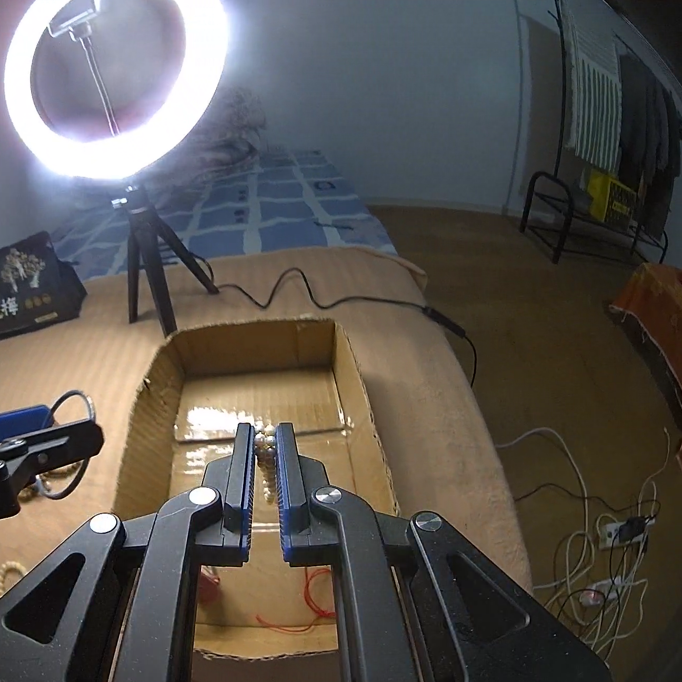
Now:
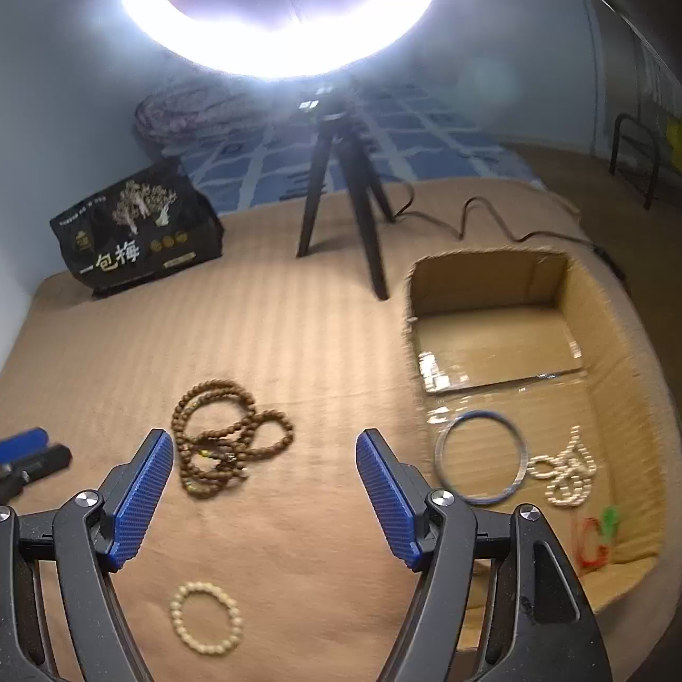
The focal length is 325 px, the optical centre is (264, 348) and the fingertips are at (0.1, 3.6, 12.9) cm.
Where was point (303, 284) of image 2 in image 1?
[122, 347]
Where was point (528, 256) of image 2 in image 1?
[287, 324]
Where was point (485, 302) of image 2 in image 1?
[253, 367]
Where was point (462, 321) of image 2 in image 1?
[228, 383]
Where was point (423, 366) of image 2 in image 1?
[179, 419]
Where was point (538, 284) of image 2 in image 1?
[307, 349]
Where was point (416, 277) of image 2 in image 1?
[175, 346]
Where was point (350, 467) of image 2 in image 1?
[109, 489]
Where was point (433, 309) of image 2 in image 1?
[203, 372]
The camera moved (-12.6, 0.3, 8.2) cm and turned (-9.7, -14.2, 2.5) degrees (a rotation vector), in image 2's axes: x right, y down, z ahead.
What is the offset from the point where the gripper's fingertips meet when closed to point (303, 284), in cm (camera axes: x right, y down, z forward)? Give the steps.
Match in image 1: (122, 347)
Lens distortion: too large to triangulate
Estimated depth ≈ 34.1 cm
Right of the camera ≈ 4.1 cm
Down from the camera ≈ -6.9 cm
Offset = (right, down, depth) - fingertips = (4.1, -6.9, 34.1) - (0.1, 3.6, 12.9) = (4.0, -10.5, 21.2) cm
Between the fingers? no
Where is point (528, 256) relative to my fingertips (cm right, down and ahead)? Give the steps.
Match in image 1: (287, 324)
Lens distortion: too large to triangulate
Estimated depth ≈ 19.2 cm
Right of the camera ≈ 21.7 cm
Down from the camera ≈ -7.6 cm
Offset = (right, down, depth) - fingertips = (21.7, -7.6, 19.2) - (0.1, 3.6, 12.9) = (21.6, -11.2, 6.3) cm
Between the fingers? no
